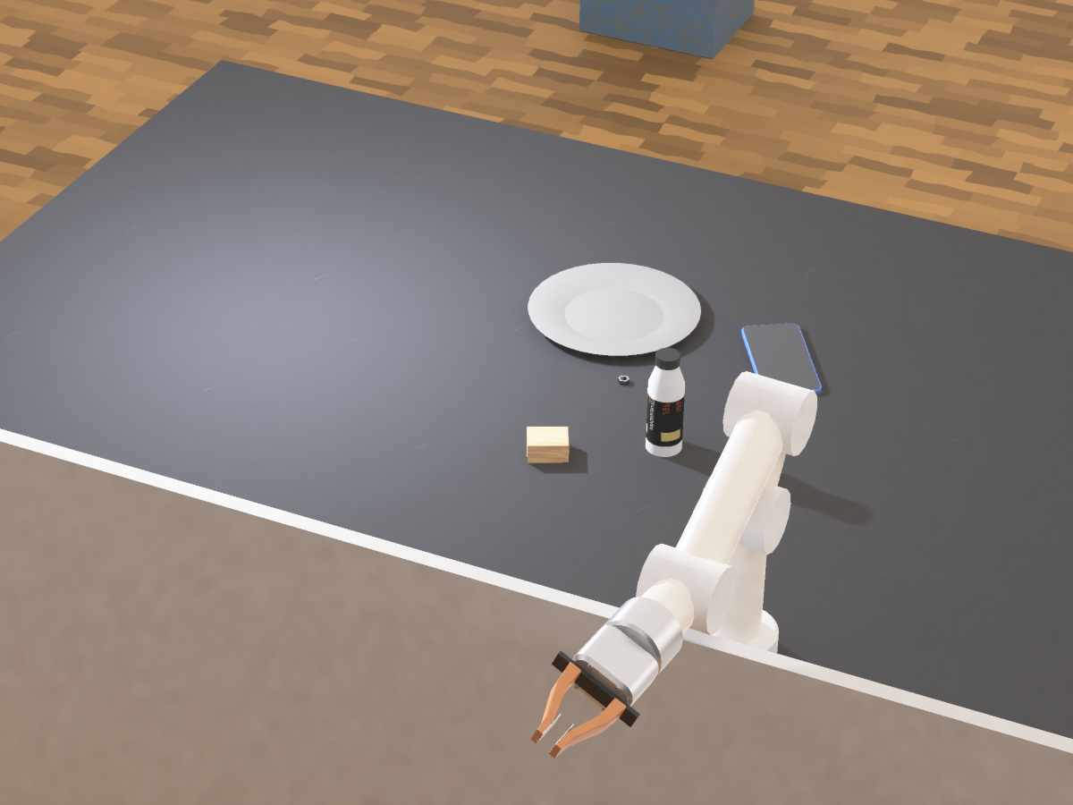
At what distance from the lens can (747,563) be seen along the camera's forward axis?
9.199ft

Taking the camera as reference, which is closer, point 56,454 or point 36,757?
point 56,454

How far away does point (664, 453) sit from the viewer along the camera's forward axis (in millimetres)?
3207

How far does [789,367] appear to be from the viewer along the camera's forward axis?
3.362 meters

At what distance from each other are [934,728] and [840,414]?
2.568 feet

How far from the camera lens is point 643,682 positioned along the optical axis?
251.2cm

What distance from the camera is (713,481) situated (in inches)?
106.33

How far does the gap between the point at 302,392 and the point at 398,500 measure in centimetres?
26.3

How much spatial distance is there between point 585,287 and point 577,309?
0.051 metres

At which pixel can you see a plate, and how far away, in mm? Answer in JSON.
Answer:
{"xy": [614, 309], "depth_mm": 3480}

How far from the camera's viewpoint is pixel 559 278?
11.563ft

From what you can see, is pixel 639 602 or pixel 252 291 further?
pixel 252 291

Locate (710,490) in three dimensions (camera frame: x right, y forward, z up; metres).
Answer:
(0.178, 2.692, -0.090)

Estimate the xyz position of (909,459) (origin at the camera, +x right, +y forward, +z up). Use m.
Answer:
(0.457, 3.211, -0.069)

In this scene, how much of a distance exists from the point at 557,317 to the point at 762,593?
2.357 feet

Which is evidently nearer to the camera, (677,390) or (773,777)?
(773,777)

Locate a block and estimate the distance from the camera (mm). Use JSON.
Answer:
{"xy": [547, 444], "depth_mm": 3183}

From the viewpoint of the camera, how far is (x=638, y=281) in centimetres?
352.7

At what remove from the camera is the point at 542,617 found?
2.712 metres
